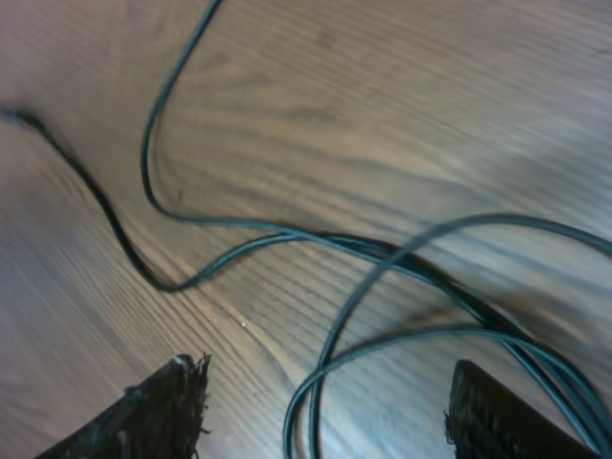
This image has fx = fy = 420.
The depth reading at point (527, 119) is 16.8 centimetres.
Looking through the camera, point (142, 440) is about 6.4 centimetres away.
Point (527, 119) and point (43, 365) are 35.7 centimetres apart.
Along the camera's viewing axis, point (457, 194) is 18.1 centimetres out.
